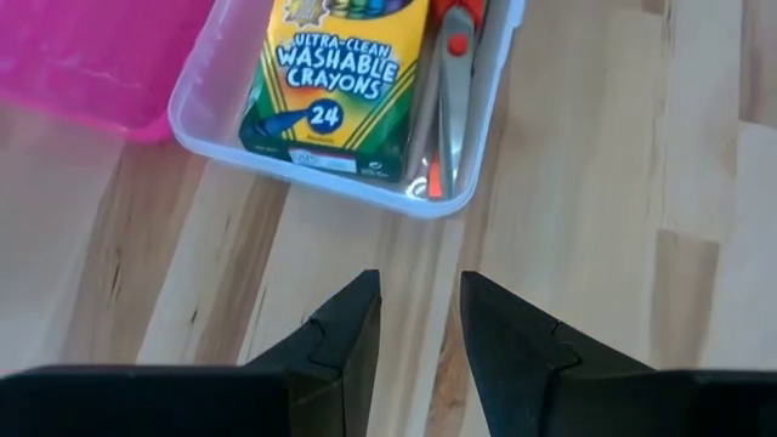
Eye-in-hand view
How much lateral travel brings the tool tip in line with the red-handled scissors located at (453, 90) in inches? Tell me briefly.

Should be 0.7 inches right.

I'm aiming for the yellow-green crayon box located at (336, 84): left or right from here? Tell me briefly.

The yellow-green crayon box located at (336, 84)? left.

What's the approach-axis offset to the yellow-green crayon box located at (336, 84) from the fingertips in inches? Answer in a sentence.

The yellow-green crayon box located at (336, 84) is 3.2 inches ahead.

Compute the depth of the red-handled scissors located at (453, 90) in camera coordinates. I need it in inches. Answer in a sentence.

It's about 7.1 inches away.

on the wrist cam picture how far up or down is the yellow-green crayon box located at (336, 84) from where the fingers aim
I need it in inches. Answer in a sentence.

That's 2.1 inches up, gripper frame.

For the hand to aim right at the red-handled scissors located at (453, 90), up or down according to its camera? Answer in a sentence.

Nudge it up.

